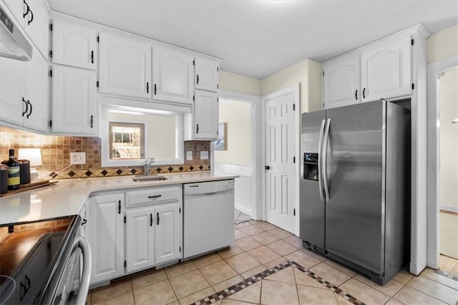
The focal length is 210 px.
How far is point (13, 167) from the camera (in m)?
1.572
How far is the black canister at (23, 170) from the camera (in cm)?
172.3
